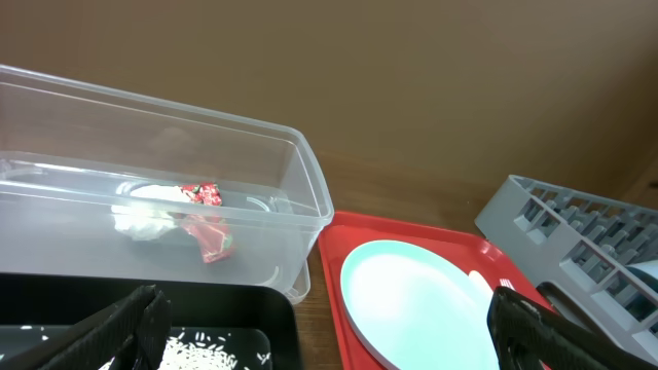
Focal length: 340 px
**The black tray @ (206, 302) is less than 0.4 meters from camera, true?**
yes

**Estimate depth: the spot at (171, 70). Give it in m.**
0.515 meters

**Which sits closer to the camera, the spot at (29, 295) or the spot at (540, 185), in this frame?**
the spot at (29, 295)

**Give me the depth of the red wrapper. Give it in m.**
0.241 meters

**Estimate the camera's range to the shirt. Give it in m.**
no shirt in this image

